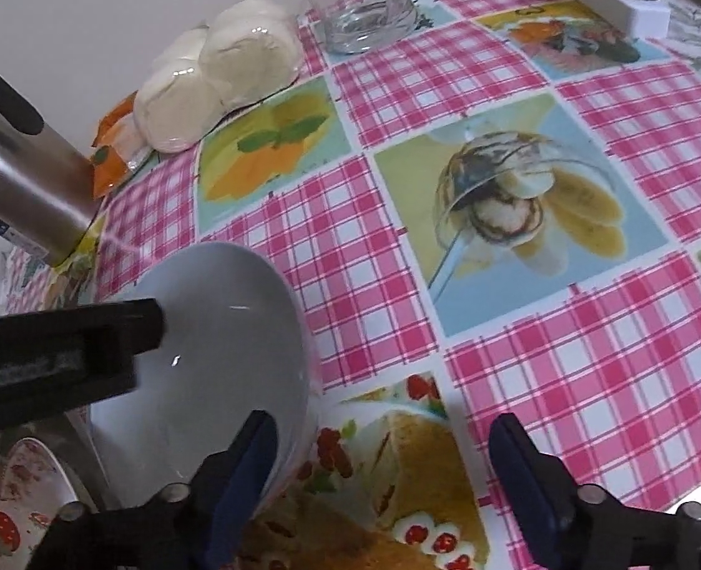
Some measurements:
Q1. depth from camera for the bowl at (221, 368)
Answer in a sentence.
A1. The distance between the camera and the bowl at (221, 368) comes out to 0.159 m.

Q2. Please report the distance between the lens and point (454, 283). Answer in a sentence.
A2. The depth of point (454, 283) is 0.160 m.

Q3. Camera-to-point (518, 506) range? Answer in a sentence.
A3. The camera sees point (518, 506) at a depth of 0.078 m.

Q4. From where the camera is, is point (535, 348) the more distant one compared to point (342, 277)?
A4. no

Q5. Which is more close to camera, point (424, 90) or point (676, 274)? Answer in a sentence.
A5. Between point (424, 90) and point (676, 274), the lens is nearest to point (676, 274).

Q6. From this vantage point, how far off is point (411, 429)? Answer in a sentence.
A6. Point (411, 429) is at a depth of 0.141 m.

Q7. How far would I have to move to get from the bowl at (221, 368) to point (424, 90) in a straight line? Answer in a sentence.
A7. From the bowl at (221, 368) to point (424, 90) it is 0.199 m.

